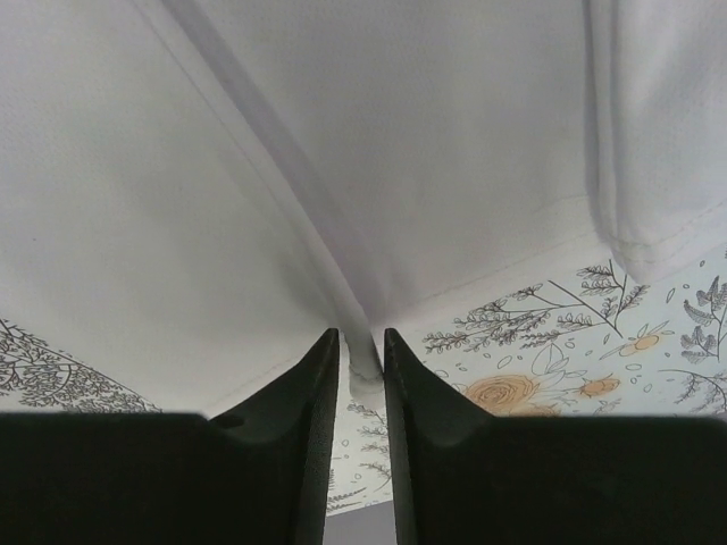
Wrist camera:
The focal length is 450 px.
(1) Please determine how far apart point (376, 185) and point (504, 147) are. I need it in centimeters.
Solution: 3.5 cm
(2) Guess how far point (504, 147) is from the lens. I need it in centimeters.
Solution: 11.5 cm
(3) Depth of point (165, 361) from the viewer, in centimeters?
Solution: 16.5 cm
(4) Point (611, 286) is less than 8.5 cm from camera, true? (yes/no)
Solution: No
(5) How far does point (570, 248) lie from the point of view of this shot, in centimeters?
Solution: 14.6 cm
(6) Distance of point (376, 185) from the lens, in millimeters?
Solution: 119 mm
